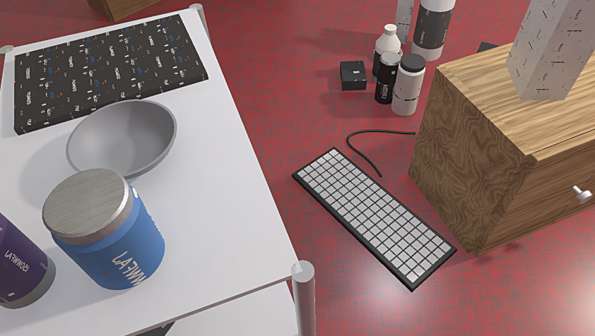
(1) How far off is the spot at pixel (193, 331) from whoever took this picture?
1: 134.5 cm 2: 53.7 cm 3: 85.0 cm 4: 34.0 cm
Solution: 2
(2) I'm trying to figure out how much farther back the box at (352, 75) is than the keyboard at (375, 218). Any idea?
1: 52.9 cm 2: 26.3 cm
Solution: 2
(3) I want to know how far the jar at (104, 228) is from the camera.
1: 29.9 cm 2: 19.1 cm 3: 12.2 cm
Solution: 1
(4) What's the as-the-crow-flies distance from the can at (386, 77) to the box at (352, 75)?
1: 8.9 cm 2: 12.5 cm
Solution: 2
